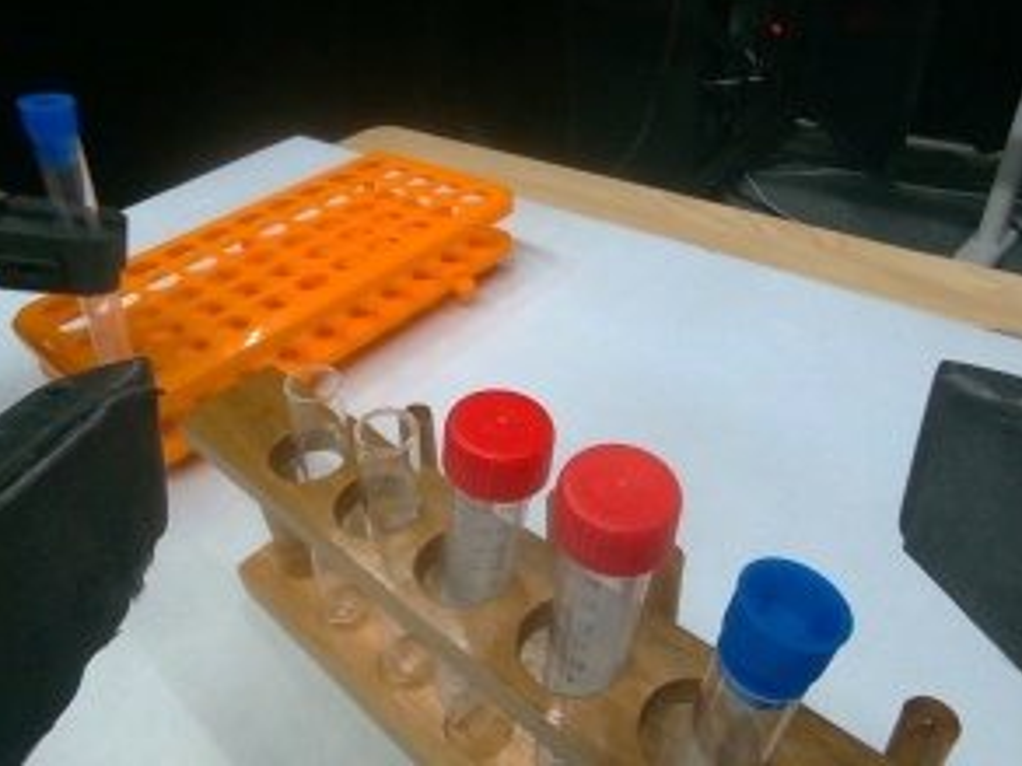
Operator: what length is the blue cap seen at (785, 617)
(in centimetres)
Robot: 2.1 centimetres
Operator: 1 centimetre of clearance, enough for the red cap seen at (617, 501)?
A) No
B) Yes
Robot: A
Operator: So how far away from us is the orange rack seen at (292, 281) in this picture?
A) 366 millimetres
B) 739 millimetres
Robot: A
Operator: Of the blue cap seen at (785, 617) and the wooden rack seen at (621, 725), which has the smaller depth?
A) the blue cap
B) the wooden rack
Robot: A
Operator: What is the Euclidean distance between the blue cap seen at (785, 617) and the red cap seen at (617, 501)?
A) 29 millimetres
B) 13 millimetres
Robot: A
